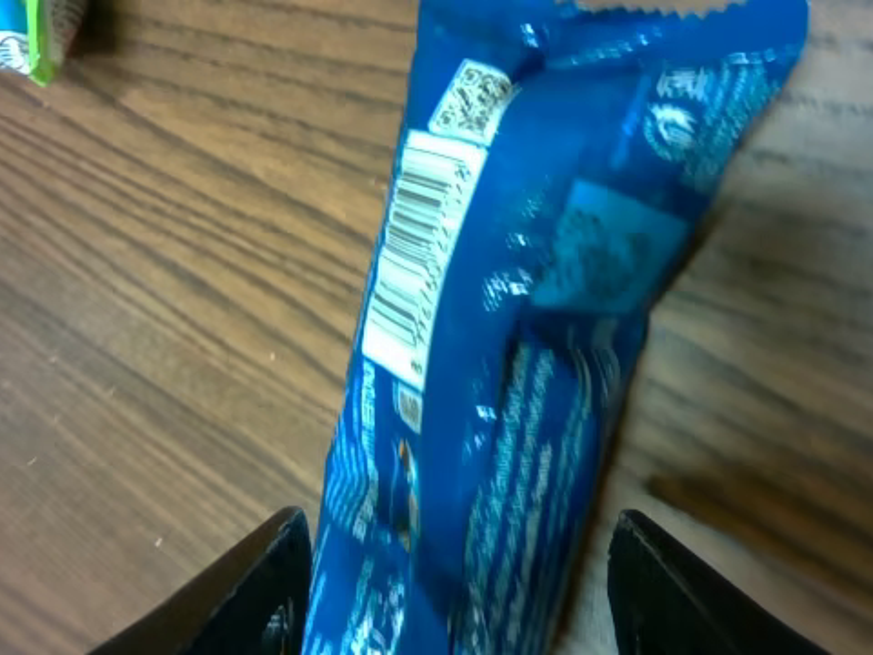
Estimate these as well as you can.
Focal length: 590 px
In the gripper's camera frame, the direction toward the pale green packet is up.
Lining my fingers up with the pale green packet takes a sideways move of 4.2 inches left.
In the gripper's forward direction, the gap from the tips to the pale green packet measures 3.3 inches.
